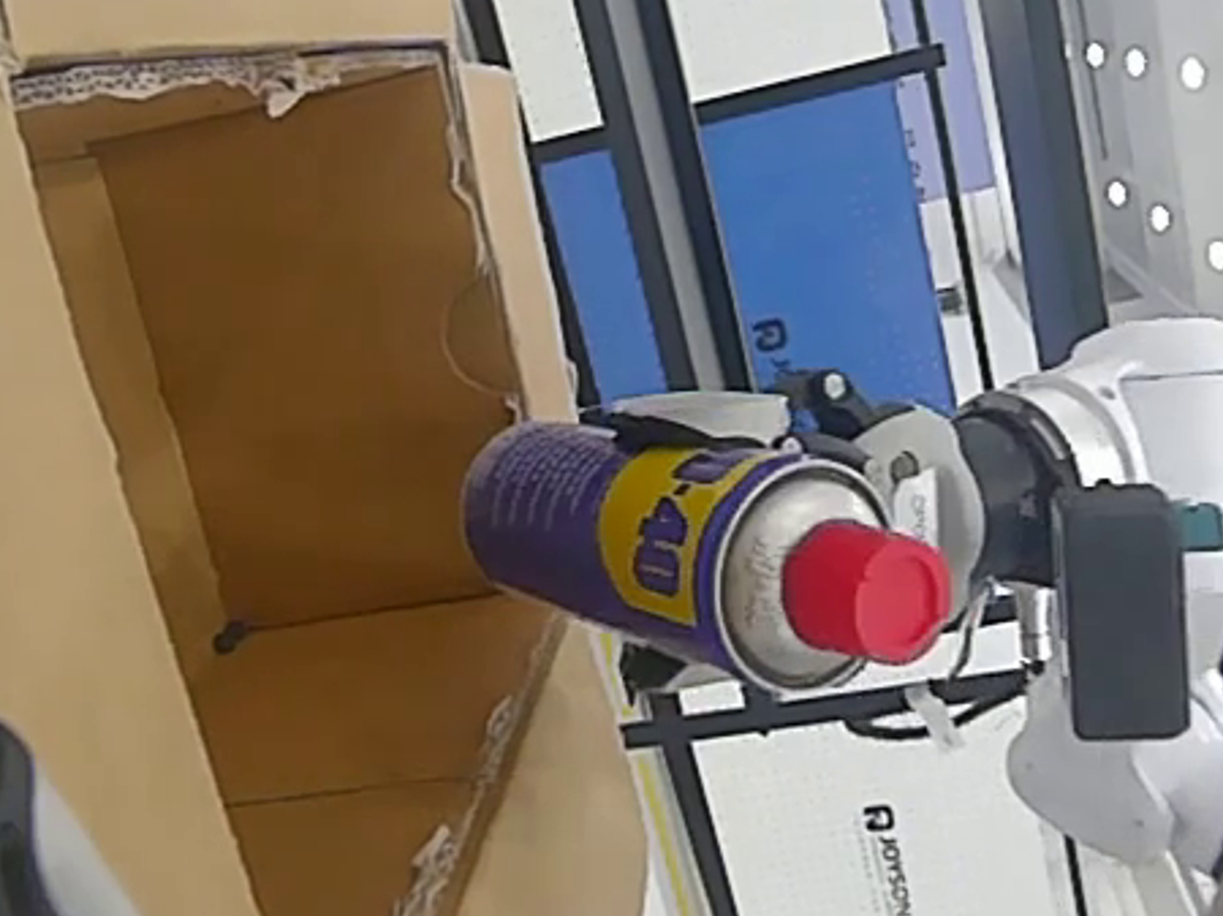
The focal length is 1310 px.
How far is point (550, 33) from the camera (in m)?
2.991
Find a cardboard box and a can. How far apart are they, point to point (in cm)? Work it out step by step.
Cardboard box: pixel (216, 506), depth ≈ 55.5 cm
Can: pixel (735, 555), depth ≈ 33.8 cm
Difference in the image plane ≈ 21.2 cm
Depth difference = 55.5 − 33.8 = 21.7 cm
Straight-line distance = √(difference in the image plane² + depth difference²) = √(21.2² + 21.7²) = 30.3 cm
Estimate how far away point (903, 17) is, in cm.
309.0
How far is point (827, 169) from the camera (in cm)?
317.8
